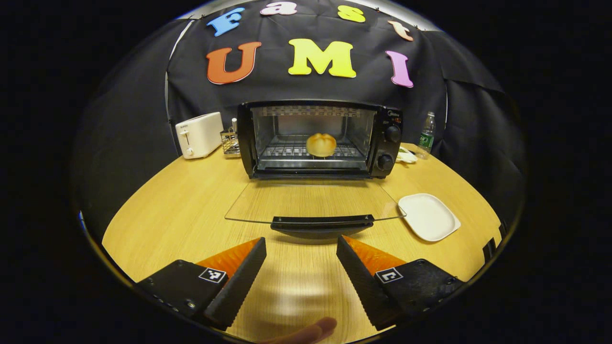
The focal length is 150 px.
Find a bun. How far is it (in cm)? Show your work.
Location: (320, 145)
Endpoints: (306, 144), (336, 146)
Size in the image = sqrt((336 - 306)^2 + (146 - 144)^2) = 30 px
True size: about 6.6 cm
Depth = focal length * true size / size in the image = 150 * 6.6 / 30 = 33.0 cm
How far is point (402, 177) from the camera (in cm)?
34.3
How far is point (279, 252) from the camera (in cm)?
17.9
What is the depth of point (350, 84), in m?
0.564
